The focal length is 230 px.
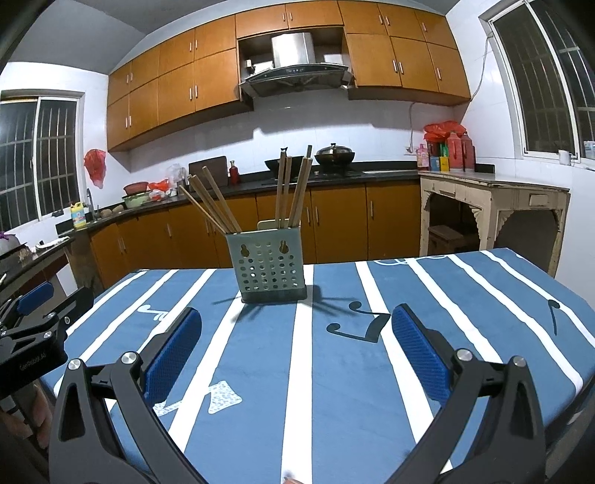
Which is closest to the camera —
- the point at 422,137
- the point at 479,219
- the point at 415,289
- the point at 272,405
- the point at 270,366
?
the point at 272,405

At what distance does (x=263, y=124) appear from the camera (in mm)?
1885

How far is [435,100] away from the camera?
153.6 cm

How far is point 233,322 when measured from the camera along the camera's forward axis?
36.9cm

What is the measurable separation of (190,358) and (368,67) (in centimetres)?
197.6

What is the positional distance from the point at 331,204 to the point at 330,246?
0.298 meters

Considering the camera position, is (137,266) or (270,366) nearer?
(270,366)

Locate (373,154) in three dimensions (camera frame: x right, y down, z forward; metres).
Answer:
(0.691, -0.786, 1.885)

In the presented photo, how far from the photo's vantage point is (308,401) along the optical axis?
0.211m

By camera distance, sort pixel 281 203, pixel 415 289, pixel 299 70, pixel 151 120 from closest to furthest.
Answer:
pixel 281 203 < pixel 415 289 < pixel 299 70 < pixel 151 120

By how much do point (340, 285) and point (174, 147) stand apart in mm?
2315

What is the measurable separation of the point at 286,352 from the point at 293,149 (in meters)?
1.909

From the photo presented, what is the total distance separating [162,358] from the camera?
0.225 feet

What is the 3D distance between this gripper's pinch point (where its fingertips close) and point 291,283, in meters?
0.289

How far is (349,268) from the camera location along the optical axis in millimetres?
528

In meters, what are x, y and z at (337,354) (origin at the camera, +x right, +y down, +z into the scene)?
(0.054, 0.151, 0.278)

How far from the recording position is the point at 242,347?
308 millimetres

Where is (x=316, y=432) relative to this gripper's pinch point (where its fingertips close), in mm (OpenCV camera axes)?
(18, 154, 42)

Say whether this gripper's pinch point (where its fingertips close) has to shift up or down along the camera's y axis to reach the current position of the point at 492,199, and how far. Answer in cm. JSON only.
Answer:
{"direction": "up", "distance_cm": 20.2}

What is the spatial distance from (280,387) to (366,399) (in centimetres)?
10.2

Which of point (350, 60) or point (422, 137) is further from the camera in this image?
point (422, 137)

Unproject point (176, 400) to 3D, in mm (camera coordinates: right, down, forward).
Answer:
(-150, 197, 205)

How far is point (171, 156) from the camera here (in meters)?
2.027

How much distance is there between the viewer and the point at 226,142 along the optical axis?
195.7 centimetres

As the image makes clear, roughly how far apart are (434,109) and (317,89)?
1.172m

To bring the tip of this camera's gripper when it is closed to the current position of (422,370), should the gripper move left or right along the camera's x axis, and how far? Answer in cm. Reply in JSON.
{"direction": "right", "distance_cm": 5.0}

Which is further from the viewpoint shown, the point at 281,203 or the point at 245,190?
the point at 245,190
